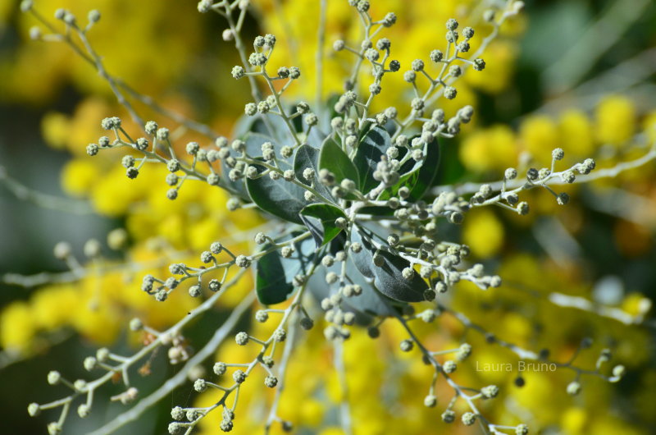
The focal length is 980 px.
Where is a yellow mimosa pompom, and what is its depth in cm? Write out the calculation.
Pixel: (615, 120)
Edge pixels: (612, 144), (617, 95)
Apparent size = sqrt((617 - 612)^2 + (144 - 95)^2) = 49 px
Physical size ≈ 1.1 cm
Depth = focal length * physical size / apparent size = 980 * 1.1 / 49 = 22.0 cm
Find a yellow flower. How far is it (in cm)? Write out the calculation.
Pixel: (489, 149)
Edge pixels: (460, 156), (515, 143)
Apparent size = sqrt((515 - 460)^2 + (156 - 143)^2) = 57 px
Physical size ≈ 1.2 cm
Depth = focal length * physical size / apparent size = 980 * 1.2 / 57 = 20.6 cm
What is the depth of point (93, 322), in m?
0.214
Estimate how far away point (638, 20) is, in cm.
24.4
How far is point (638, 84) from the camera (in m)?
0.248
